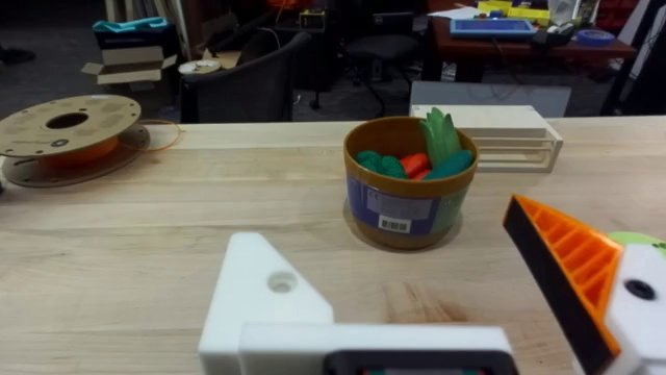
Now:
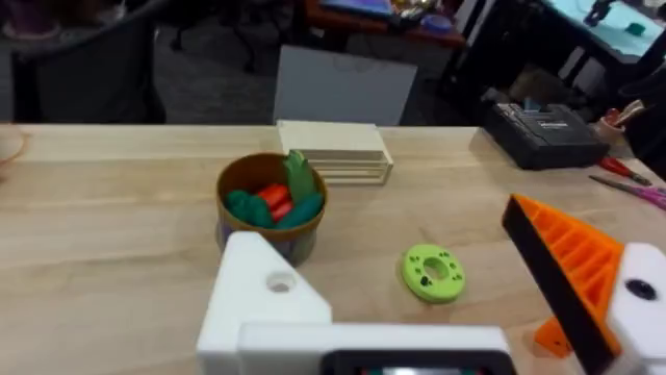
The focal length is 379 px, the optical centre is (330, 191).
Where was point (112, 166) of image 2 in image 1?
[248, 152]
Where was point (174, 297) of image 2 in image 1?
[295, 265]
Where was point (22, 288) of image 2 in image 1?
[157, 243]
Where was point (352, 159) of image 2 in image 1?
[503, 140]
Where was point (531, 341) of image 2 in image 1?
out of view
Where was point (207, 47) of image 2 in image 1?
[341, 104]
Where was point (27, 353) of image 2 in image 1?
[150, 300]
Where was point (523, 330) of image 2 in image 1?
out of view
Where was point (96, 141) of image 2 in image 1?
[236, 134]
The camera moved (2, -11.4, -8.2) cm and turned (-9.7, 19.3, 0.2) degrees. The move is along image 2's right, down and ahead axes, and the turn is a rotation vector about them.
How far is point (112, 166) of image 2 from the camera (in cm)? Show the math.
Match in image 1: (248, 152)
Lens distortion: small
Without the rotation = (248, 152) rotated by (9.7, -19.3, -0.2) degrees = (91, 74)
Parallax in y = 74 − 166 = -92 px
Pixels from centre = 74 − 191 = -117 px
Depth = (focal length × move down − pixels from centre × move ahead) ÷ parallax = (379 × (-11.4) − (-117) × (-8.2)) ÷ (-92) = (-4320.6 − 959.4) ÷ (-92) = -5280 ÷ (-92) = 57.4 cm
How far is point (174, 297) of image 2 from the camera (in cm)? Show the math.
Match in image 1: (295, 265)
Lens distortion: small
Without the rotation = (295, 265) rotated by (9.7, -19.3, -0.2) degrees = (159, 203)
Parallax in y = 203 − 297 = -94 px
Pixels from centre = 203 − 191 = 12 px
Depth = (focal length × move down − pixels from centre × move ahead) ÷ parallax = (379 × (-11.4) − 12 × (-8.2)) ÷ (-94) = (-4320.6 − (-98.4)) ÷ (-94) = -4222.2 ÷ (-94) = 44.9 cm
